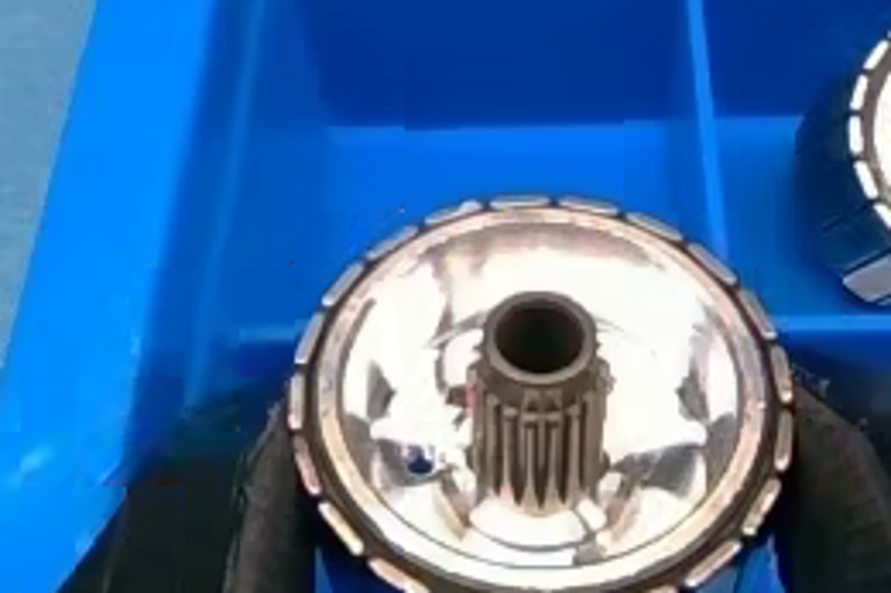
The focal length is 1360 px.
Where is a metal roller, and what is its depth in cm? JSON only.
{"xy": [536, 409], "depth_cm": 9.1}
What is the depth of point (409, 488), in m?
0.094
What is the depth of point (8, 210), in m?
0.226
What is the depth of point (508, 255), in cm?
10.5
